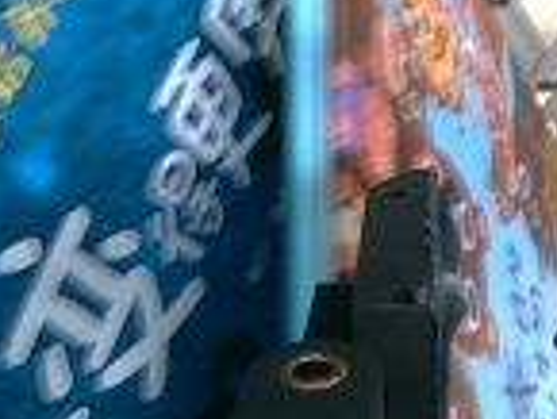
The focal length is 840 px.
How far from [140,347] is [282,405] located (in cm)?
7.7

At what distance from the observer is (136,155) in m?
0.14

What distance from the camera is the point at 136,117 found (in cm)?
13.9

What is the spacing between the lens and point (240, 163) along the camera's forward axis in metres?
0.16

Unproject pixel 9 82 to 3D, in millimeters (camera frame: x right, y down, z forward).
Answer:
(-35, -17, 121)

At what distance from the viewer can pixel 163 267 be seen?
5.70 inches

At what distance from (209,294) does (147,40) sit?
46mm

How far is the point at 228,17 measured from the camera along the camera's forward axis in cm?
15.4

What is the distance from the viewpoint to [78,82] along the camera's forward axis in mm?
130

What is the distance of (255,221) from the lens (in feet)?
0.54

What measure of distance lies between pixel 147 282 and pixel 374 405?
80 millimetres

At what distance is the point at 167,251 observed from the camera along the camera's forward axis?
5.72 inches

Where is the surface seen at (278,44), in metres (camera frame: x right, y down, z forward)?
(0.001, -0.033, 0.167)

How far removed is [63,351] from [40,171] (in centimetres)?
2.6

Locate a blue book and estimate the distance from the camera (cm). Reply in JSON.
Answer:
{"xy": [5, 201], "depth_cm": 12.1}
